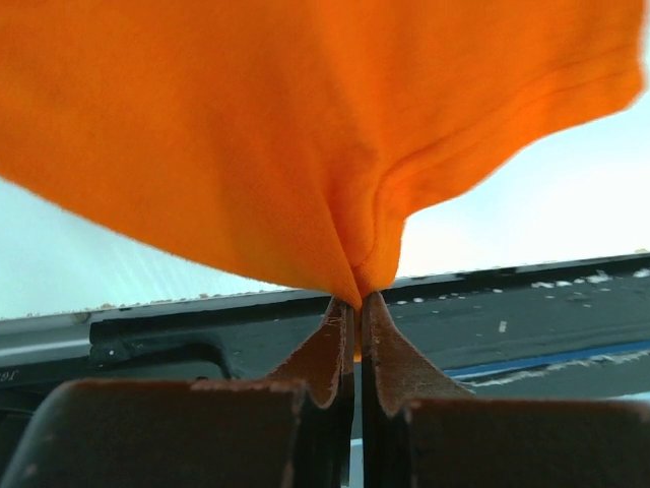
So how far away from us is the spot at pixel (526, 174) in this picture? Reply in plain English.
I'd estimate 15.8 centimeters.
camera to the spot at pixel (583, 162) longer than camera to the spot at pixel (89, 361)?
nope
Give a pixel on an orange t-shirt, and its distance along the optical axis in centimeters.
(279, 122), 13.7 centimeters
